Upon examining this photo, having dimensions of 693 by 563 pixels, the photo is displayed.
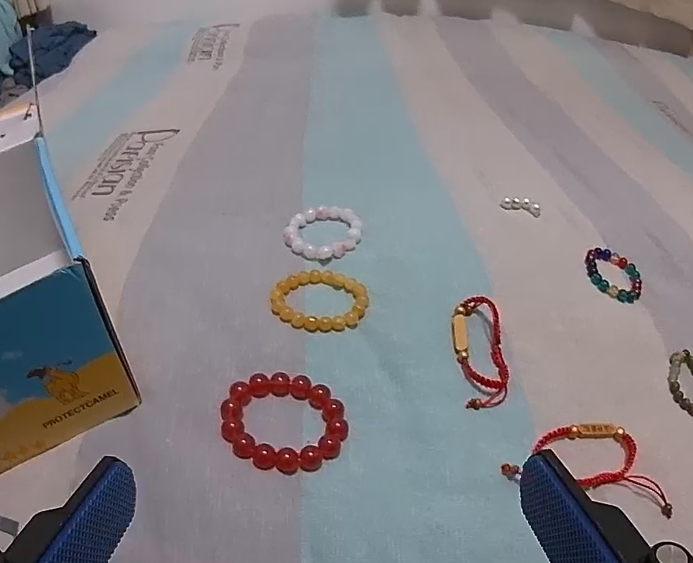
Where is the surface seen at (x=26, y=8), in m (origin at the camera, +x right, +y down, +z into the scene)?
(-0.830, -0.760, 0.907)

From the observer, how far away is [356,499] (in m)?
0.24

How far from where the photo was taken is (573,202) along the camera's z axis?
490mm

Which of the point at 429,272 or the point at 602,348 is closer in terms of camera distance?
the point at 602,348

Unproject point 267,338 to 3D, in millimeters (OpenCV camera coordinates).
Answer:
(-55, 39, 329)

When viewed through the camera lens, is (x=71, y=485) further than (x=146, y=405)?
No

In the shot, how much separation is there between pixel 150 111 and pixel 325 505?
693 millimetres

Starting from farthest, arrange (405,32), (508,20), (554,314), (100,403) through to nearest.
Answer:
(508,20)
(405,32)
(554,314)
(100,403)

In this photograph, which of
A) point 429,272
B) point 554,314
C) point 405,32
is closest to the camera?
point 554,314

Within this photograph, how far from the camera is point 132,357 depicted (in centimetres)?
31.0

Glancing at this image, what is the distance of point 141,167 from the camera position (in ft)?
1.78

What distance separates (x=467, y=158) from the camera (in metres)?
0.56

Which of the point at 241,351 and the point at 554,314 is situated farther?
the point at 554,314

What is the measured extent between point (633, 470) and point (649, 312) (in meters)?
0.17

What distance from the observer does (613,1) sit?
3.395 ft

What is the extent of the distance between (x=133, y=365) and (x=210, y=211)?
0.20 metres

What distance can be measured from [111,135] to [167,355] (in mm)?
486

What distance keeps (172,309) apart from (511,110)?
0.63m

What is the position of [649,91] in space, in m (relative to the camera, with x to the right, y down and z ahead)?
(0.734, -0.480, 0.928)

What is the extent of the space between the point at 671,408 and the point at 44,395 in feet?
1.38

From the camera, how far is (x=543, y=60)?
962mm

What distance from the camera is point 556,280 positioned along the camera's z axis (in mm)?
384

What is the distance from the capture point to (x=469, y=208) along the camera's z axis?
1.524 ft
